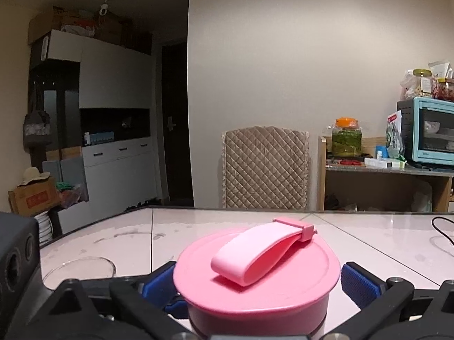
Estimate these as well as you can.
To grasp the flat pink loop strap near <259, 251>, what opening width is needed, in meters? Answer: Approximately 0.022 m
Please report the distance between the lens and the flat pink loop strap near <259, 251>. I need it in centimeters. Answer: Approximately 11.4 cm
